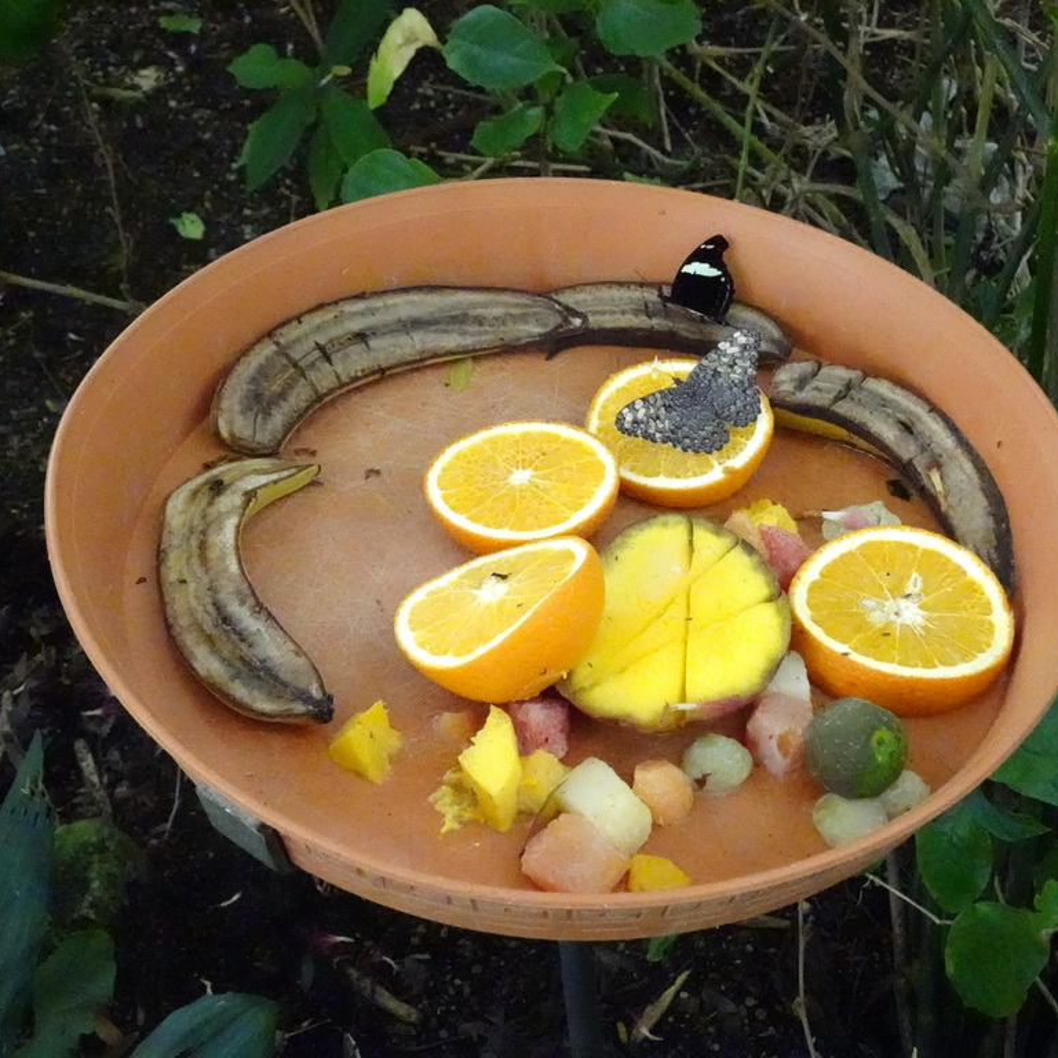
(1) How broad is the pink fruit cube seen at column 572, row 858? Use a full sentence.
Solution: A gripper closing on the pink fruit cube seen at column 572, row 858 needs an opening of about 33mm.
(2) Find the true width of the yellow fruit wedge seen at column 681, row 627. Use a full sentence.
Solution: The real-world width of the yellow fruit wedge seen at column 681, row 627 is close to 76mm.
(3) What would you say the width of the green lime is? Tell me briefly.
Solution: The green lime is roughly 33mm across.
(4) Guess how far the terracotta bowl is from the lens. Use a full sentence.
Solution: The distance from the camera to the terracotta bowl is 709mm.
